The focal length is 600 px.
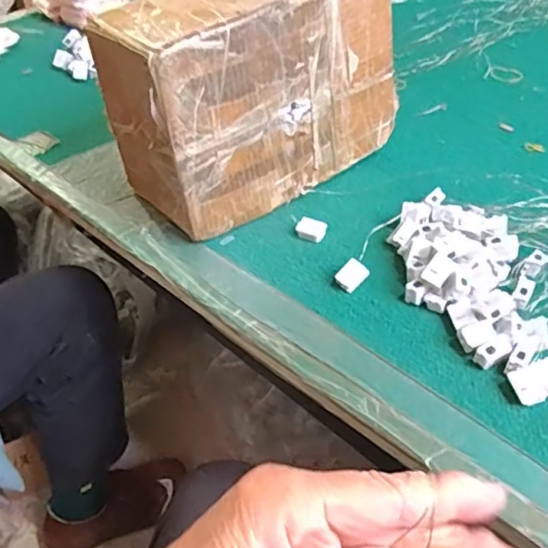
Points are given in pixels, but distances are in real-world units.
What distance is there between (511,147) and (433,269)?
298 millimetres

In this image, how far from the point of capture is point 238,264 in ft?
1.96

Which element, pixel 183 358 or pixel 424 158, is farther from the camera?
pixel 183 358

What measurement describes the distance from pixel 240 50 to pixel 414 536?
0.44 metres

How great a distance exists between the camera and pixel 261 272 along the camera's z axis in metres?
0.58

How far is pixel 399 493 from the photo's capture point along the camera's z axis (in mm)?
200

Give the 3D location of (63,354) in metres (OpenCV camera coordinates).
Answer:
(-0.254, 0.098, 0.722)

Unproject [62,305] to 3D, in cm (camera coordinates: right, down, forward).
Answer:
(-24.8, 3.7, 70.2)

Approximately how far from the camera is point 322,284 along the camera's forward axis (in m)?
0.57

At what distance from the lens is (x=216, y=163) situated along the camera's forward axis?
22.58 inches

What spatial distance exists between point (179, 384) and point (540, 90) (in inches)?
33.95

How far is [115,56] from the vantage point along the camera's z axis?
21.82 inches

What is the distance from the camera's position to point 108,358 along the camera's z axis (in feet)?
2.58

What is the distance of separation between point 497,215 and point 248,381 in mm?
606

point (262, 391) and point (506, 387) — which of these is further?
point (262, 391)

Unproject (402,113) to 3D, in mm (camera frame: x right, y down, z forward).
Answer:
(171, -212, 803)

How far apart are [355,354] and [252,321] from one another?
0.323ft

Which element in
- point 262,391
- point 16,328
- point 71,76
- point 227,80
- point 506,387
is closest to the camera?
point 506,387

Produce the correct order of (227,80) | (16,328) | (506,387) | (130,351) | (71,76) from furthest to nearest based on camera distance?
1. (130,351)
2. (71,76)
3. (16,328)
4. (227,80)
5. (506,387)

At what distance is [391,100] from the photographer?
0.69m

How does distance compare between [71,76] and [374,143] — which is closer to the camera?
[374,143]

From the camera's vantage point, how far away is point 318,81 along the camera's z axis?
604 mm

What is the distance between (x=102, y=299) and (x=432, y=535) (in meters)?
0.59
